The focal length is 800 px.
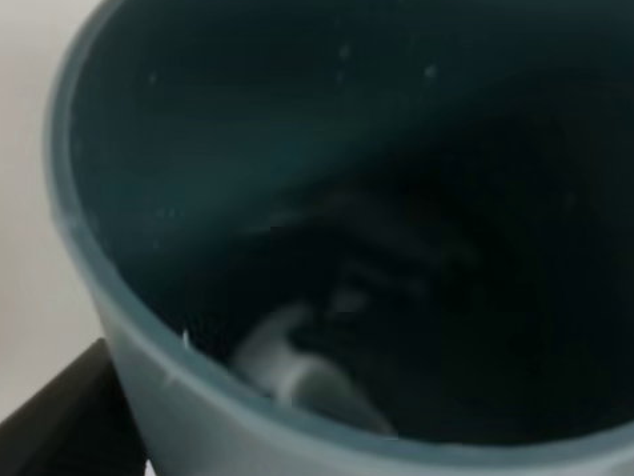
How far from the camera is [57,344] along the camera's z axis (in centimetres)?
24.3

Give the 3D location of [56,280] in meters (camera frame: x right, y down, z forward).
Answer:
(-0.079, 0.013, 0.250)

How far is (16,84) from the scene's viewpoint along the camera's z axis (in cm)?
27.2

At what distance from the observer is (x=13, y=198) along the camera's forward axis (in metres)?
0.258

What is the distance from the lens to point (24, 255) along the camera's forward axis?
9.89 inches

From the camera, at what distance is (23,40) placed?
27.9cm

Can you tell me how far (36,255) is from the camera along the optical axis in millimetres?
252

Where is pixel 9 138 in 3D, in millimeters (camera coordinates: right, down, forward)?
(-99, -32, 265)

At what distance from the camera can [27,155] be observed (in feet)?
0.865

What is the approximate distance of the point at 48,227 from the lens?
25.6 centimetres

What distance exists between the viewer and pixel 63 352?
24.2 cm
